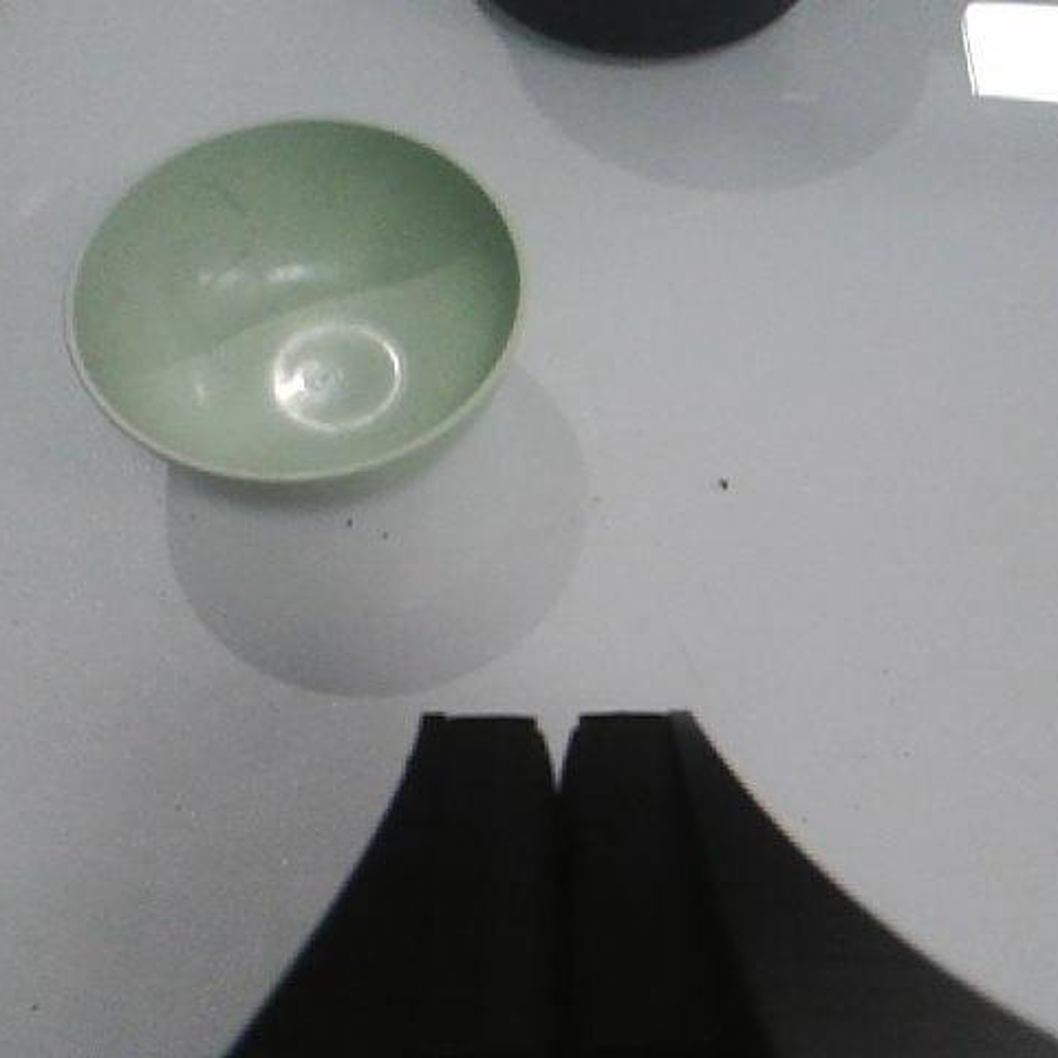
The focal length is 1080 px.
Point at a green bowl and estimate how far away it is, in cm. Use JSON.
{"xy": [296, 298], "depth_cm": 40.1}
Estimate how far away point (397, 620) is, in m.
0.345
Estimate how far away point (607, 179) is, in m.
0.431
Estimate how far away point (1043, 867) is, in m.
0.318
